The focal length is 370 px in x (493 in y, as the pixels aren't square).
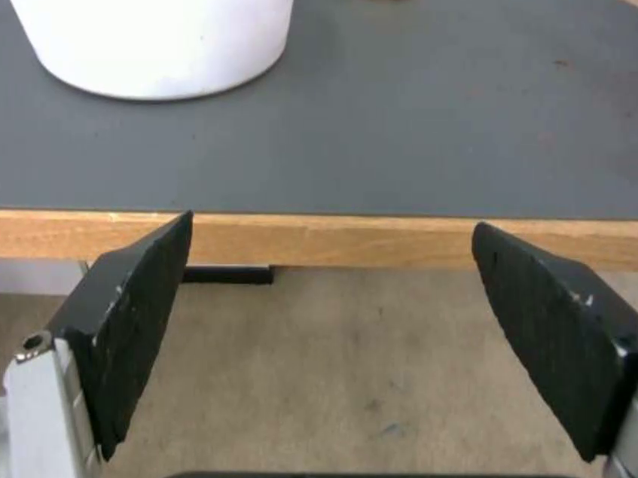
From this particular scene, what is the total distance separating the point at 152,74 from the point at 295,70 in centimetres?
10.8

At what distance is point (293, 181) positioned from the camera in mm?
203

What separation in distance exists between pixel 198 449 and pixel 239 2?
797 mm

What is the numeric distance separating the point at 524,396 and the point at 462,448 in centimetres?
23.5

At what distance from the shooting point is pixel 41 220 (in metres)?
0.17

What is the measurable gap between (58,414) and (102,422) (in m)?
0.01

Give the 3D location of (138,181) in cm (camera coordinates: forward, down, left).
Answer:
(19.0, -2.3, 9.6)

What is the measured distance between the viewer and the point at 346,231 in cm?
19.3

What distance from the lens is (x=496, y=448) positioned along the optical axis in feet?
2.96

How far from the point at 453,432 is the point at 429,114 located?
0.81 m

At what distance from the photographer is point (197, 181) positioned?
0.640ft

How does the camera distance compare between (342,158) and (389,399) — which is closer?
(342,158)

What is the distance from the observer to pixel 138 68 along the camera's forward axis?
8.46 inches

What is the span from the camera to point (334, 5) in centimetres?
38.8

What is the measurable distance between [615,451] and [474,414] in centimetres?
97.1

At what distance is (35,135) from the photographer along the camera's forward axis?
204 millimetres

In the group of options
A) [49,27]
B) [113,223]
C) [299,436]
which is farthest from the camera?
[299,436]

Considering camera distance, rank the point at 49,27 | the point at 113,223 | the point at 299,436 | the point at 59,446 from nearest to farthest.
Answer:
the point at 59,446, the point at 113,223, the point at 49,27, the point at 299,436

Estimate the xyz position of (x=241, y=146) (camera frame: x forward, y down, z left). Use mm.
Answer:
(218, -41, 46)

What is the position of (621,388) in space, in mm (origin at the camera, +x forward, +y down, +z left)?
(79, 23, -63)

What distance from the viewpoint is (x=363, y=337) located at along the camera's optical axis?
3.450 ft

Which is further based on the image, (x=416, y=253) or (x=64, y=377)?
(x=416, y=253)

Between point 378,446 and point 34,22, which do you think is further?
point 378,446
